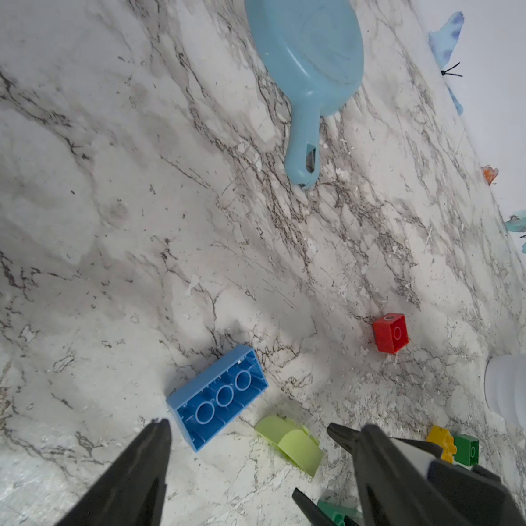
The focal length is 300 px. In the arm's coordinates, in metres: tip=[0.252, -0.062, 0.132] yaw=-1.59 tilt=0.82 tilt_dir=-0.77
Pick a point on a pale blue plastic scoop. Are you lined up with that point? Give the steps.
Pale blue plastic scoop: at (306, 55)
Where the gripper would land if lowered straight down: (149, 367)
Offset right in the picture ≈ 0.112 m
Offset up in the picture ≈ 0.234 m
Picture right, in the arm's axes = (cos(yaw), sin(yaw)) = (cos(-1.59), sin(-1.59)) = (-0.019, -1.000)
Picture up, in the arm's axes = (-sin(yaw), cos(yaw)) = (1.000, -0.019)
Move = offset right · picture right + offset up · picture up = 0.112 · (-0.019, -1.000) + 0.234 · (1.000, -0.019) = (0.232, -0.116) m
Target = tip + move = (0.252, -0.062) + (0.232, -0.116) = (0.484, -0.178) m
Length of the move = √(0.232² + (-0.116)²) = 0.259 m
Lined up (within 0.02 m)? 0.259 ≥ 0.02, so no
